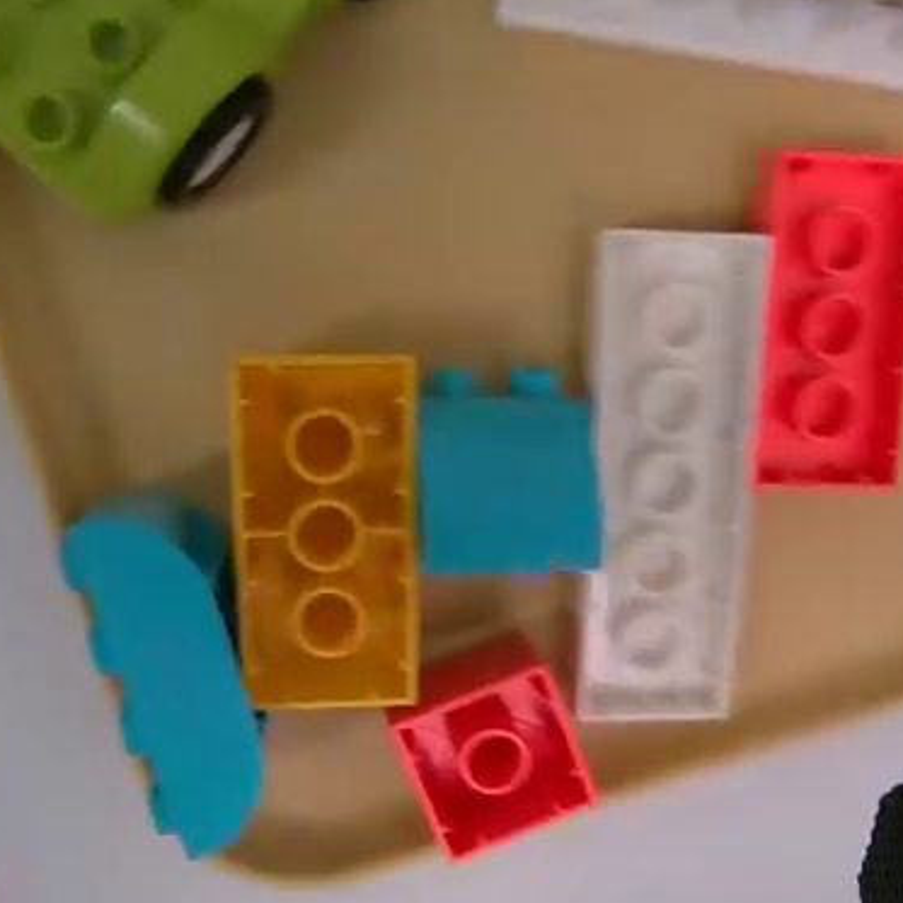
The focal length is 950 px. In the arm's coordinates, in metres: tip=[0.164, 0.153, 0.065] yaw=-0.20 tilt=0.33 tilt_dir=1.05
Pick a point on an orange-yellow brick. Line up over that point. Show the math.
Orange-yellow brick: pixel (262, 427)
Spot straight below the gripper: (371, 628)
Error right in the image: about -0.019 m
Error up in the image: about 0.038 m
Image right, in the arm's axes = (cos(yaw), sin(yaw)) = (cos(-0.20), sin(-0.20)) = (0.980, -0.199)
Image up, in the arm's axes = (-sin(yaw), cos(yaw)) = (0.199, 0.980)
Move = error right * image right + error up * image up = -0.019 * (0.980, -0.199) + 0.038 * (0.199, 0.980) = (-0.011, 0.041) m
Target = tip + move = (0.164, 0.153) + (-0.011, 0.041) = (0.153, 0.194) m
Distance to move = sqrt((-0.011)^2 + 0.041^2) = 0.042 m
Lined up before moving (within 0.02 m)? 0.042 >= 0.02, so no
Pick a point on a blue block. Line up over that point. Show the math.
Blue block: pixel (509, 485)
Spot straight below the gripper: (371, 628)
Error right in the image: about 0.024 m
Error up in the image: about 0.027 m
Image right, in the arm's axes = (cos(yaw), sin(yaw)) = (cos(-0.20), sin(-0.20)) = (0.980, -0.199)
Image up, in the arm's axes = (-sin(yaw), cos(yaw)) = (0.199, 0.980)
Move = error right * image right + error up * image up = 0.024 * (0.980, -0.199) + 0.027 * (0.199, 0.980) = (0.029, 0.022) m
Target = tip + move = (0.164, 0.153) + (0.029, 0.022) = (0.193, 0.175) m
Distance to move = sqrt(0.029^2 + 0.022^2) = 0.036 m
Lined up before moving (within 0.02 m)? 0.036 >= 0.02, so no
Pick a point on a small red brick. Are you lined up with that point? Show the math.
Small red brick: pixel (492, 751)
Spot straight below the gripper: (371, 628)
Error right in the image: about 0.024 m
Error up in the image: about -0.027 m
Image right, in the arm's axes = (cos(yaw), sin(yaw)) = (cos(-0.20), sin(-0.20)) = (0.980, -0.199)
Image up, in the arm's axes = (-sin(yaw), cos(yaw)) = (0.199, 0.980)
Move = error right * image right + error up * image up = 0.024 * (0.980, -0.199) + (-0.027) * (0.199, 0.980) = (0.018, -0.031) m
Target = tip + move = (0.164, 0.153) + (0.018, -0.031) = (0.182, 0.122) m
Distance to move = sqrt(0.018^2 + (-0.031)^2) = 0.036 m
Lined up (within 0.02 m)? 0.036 >= 0.02, so no
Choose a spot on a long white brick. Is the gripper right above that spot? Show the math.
Long white brick: pixel (666, 473)
Spot straight below the gripper: (371, 628)
Error right in the image: about 0.059 m
Error up in the image: about 0.027 m
Image right, in the arm's axes = (cos(yaw), sin(yaw)) = (cos(-0.20), sin(-0.20)) = (0.980, -0.199)
Image up, in the arm's axes = (-sin(yaw), cos(yaw)) = (0.199, 0.980)
Move = error right * image right + error up * image up = 0.059 * (0.980, -0.199) + 0.027 * (0.199, 0.980) = (0.063, 0.015) m
Target = tip + move = (0.164, 0.153) + (0.063, 0.015) = (0.227, 0.168) m
Distance to move = sqrt(0.063^2 + 0.015^2) = 0.065 m
Lined up (within 0.02 m)? 0.065 >= 0.02, so no
